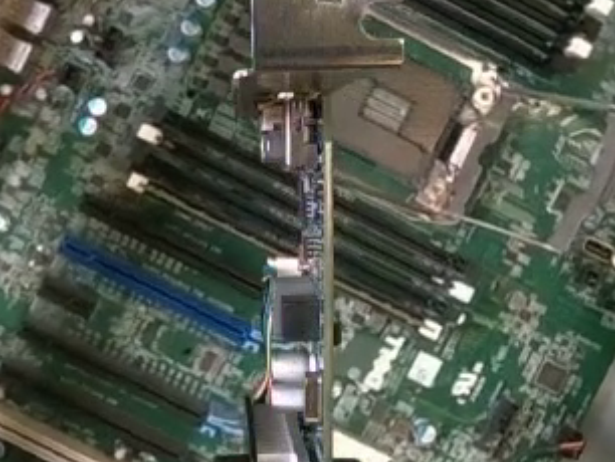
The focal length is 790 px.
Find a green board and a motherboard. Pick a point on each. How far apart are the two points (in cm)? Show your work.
Green board: at (521, 364), depth ~ 34.9 cm
Motherboard: at (521, 173), depth ~ 34.6 cm
Gap in the image plane ~ 8.4 cm
Depth gap = 34.9 - 34.6 = 0.3 cm
Distance = sqrt(gap in the image plane**2 + depth gap**2) = sqrt(8.4**2 + 0.3**2) = 8.4 cm
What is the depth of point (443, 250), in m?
0.341
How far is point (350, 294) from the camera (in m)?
0.346
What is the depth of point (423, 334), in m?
0.348
